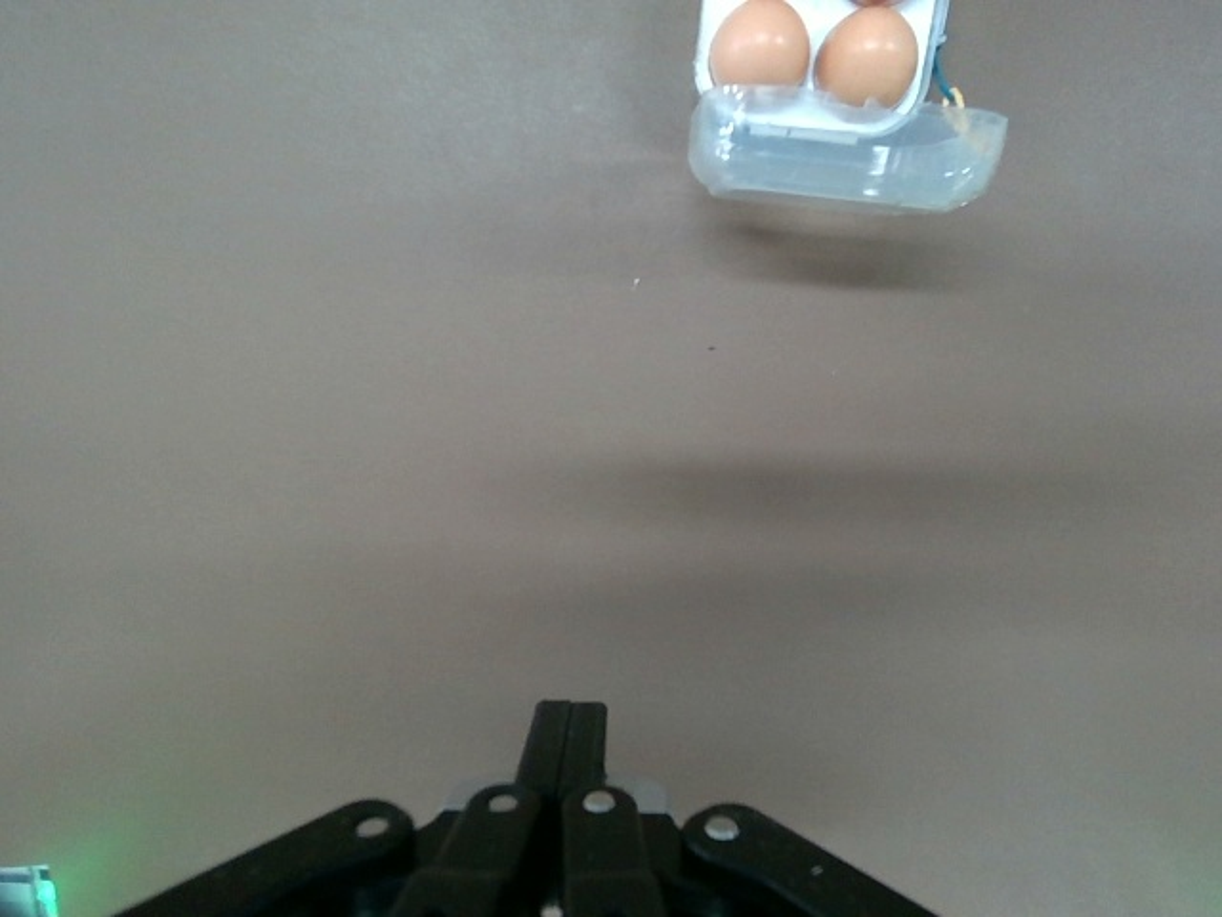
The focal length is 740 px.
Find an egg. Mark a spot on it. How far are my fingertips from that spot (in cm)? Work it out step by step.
Where the fingertips would meet: at (570, 746), depth ~ 16.4 cm
Egg: at (760, 42), depth ~ 29.4 cm
Forward = object depth - fingertip depth = 29.4 - 16.4 = 13.0 cm
Right of the fingertips ~ 6.8 cm
Down from the fingertips ~ -23.2 cm
Total distance = sqrt(forward**2 + right**2 + down**2) = sqrt(13.0**2 + 6.8**2 + (-23.2)**2) = 27.4 cm
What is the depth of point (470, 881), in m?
0.092
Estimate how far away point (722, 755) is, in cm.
45.2
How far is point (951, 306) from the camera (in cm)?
36.8
